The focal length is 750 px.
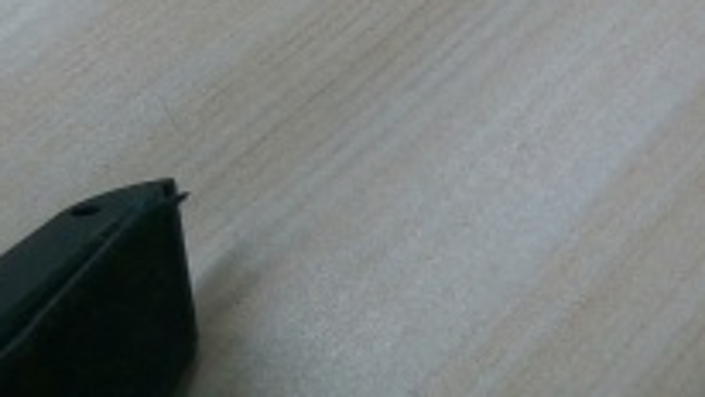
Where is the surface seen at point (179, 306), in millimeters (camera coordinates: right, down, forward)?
(-19, 12, 89)

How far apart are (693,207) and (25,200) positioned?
0.096 meters

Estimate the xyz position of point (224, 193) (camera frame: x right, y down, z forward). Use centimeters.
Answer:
(-1.8, -0.1, 11.3)

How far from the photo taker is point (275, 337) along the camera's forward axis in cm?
10.3

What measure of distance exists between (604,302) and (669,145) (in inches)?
1.05

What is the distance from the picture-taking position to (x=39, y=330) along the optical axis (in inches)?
2.47

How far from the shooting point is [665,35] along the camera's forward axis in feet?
0.368

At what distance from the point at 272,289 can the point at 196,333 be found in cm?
1.1

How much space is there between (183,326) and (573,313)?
0.161ft

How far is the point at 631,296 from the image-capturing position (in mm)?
97

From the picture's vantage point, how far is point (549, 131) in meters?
0.109

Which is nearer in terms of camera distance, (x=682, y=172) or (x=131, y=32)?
(x=682, y=172)

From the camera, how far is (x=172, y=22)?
12.6cm

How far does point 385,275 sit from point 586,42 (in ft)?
0.161

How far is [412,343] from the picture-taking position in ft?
0.327

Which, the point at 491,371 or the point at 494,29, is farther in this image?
the point at 494,29

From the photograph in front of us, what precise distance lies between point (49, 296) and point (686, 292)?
7.6 cm

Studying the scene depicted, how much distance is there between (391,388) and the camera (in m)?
0.098

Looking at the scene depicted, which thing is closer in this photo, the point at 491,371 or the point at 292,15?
the point at 491,371

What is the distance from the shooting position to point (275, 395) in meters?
0.100

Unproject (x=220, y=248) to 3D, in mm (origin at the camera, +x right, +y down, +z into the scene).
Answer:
(-18, 7, 109)
